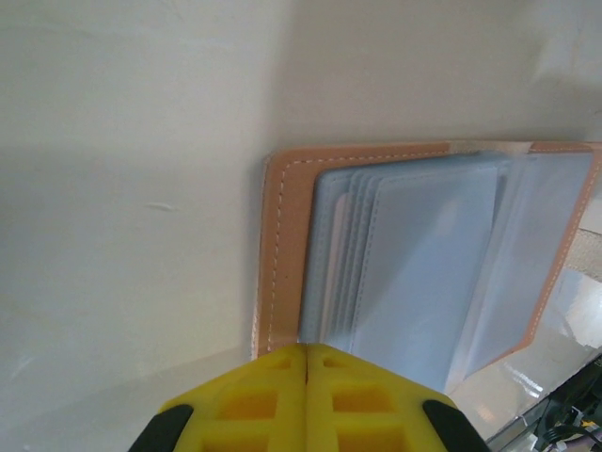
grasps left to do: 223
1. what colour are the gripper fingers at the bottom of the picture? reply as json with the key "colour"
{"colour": "yellow"}
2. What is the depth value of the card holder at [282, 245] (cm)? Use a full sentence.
The scene depth at the card holder at [282, 245] is 8.4cm.
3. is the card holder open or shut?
it's lying open.
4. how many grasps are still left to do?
223 grasps
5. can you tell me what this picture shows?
a yellow gripper is reaching toward a brown card holder with clear plastic sleeves, lying on a pale, shiny surface.
